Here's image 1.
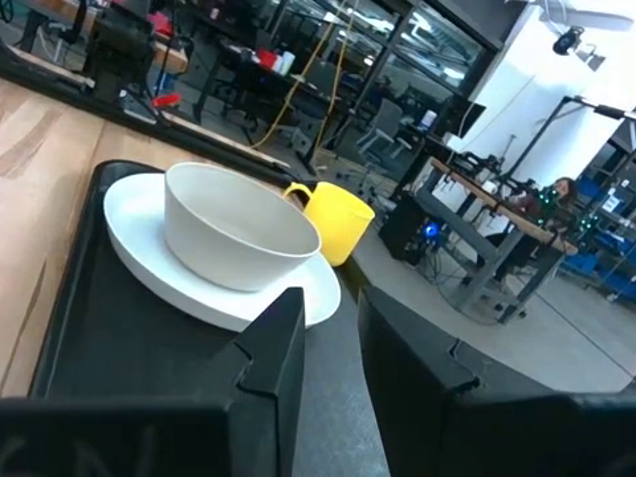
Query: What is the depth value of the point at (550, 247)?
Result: Depth: 10.5 ft.
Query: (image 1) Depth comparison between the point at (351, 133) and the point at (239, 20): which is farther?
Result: I think the point at (351, 133).
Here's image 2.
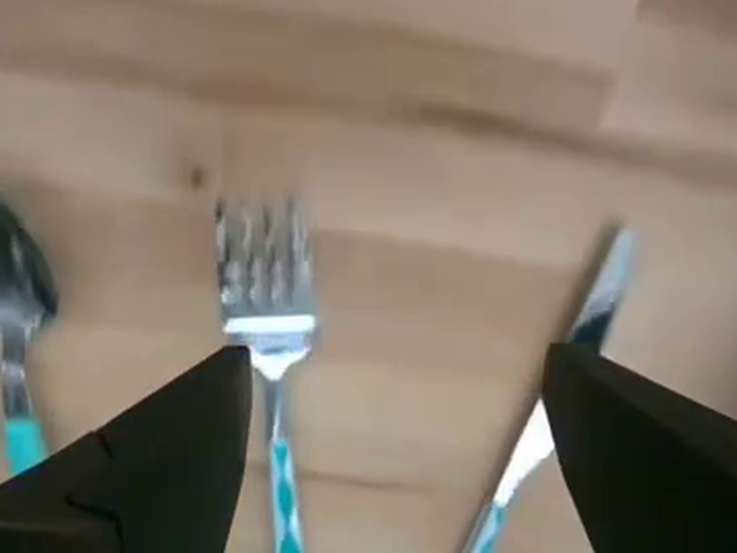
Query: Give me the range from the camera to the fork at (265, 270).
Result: 0.7 ft.
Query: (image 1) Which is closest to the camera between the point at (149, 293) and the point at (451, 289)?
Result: Should be the point at (149, 293).
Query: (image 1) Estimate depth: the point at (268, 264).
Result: Around 1.3 ft.
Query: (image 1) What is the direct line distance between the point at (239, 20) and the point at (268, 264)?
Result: Around 13.6 ft.
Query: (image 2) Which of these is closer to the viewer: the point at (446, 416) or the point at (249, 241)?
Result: That would be the point at (249, 241).
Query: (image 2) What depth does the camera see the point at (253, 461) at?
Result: Roughly 0.8 ft.
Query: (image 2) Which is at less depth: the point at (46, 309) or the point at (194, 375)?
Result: It's the point at (194, 375).
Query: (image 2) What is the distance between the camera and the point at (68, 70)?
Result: Close to 0.6 ft.
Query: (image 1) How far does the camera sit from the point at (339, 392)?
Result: The camera is 1.2 ft from the point at (339, 392).
